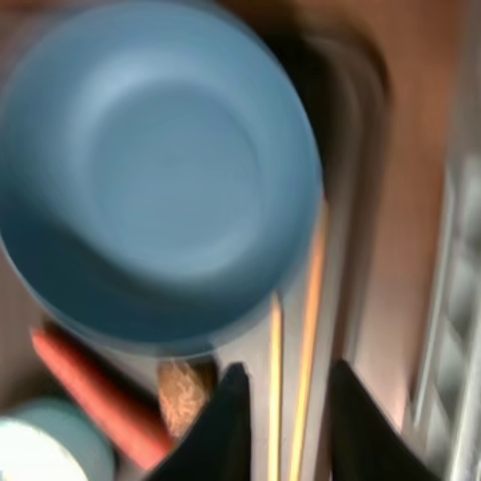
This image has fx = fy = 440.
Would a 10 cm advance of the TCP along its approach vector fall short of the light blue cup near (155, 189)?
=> Yes.
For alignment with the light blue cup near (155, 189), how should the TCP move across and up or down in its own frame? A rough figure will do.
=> 10 cm to the left; 2 cm down.
